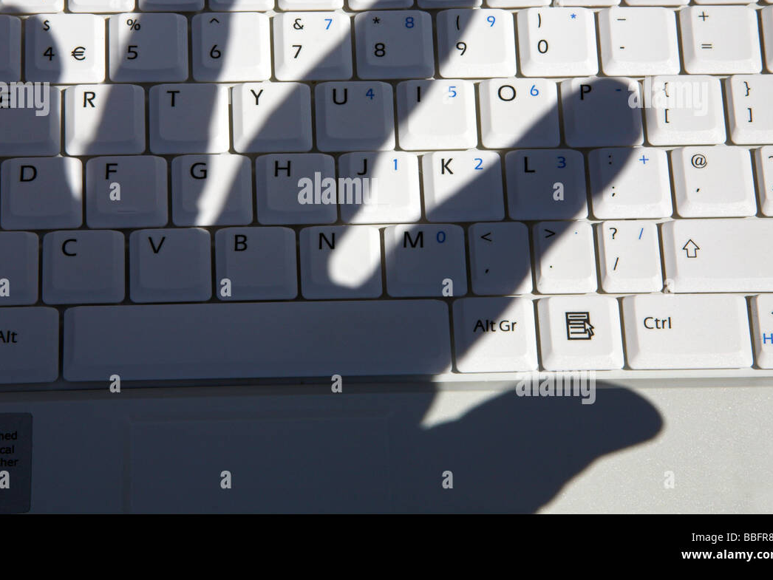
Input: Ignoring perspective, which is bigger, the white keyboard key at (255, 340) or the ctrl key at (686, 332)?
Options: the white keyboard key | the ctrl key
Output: the white keyboard key
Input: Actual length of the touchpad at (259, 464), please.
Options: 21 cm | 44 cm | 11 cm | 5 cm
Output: 5 cm
